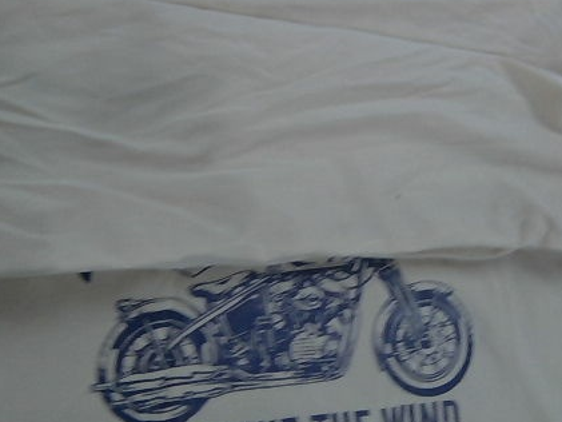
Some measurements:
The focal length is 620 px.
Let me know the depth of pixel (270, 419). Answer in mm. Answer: It's 288 millimetres away.
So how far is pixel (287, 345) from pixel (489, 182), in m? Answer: I get 0.131 metres.
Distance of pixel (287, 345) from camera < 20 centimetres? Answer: nope
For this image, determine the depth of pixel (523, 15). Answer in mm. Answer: Depth: 322 millimetres.
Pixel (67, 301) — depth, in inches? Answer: Close to 10.6 inches.
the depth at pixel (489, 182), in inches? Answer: Pixel (489, 182) sits about 12.3 inches away.
